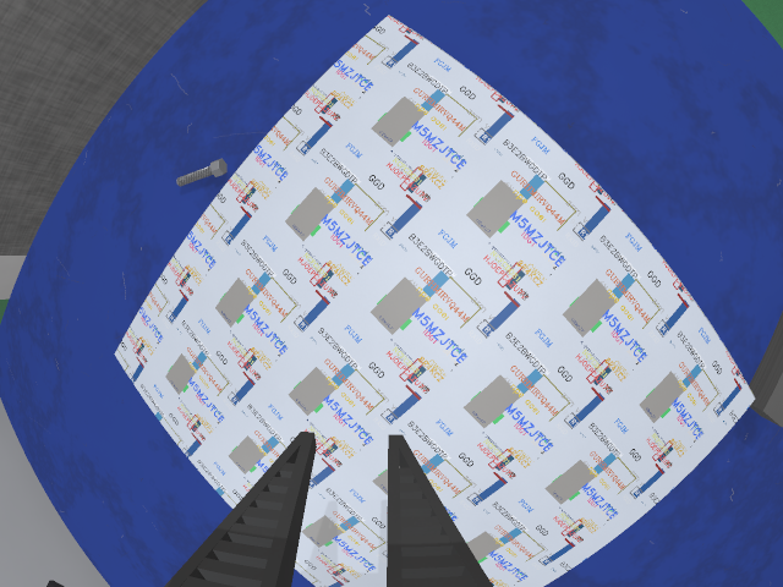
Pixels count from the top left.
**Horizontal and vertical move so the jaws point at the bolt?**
10.1 centimetres to the left and 6.3 centimetres up.

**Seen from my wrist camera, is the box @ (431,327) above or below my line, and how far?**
0.4 centimetres up.

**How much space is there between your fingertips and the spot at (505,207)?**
10.2 centimetres.

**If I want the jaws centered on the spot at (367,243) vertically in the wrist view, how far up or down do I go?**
3.4 centimetres up.

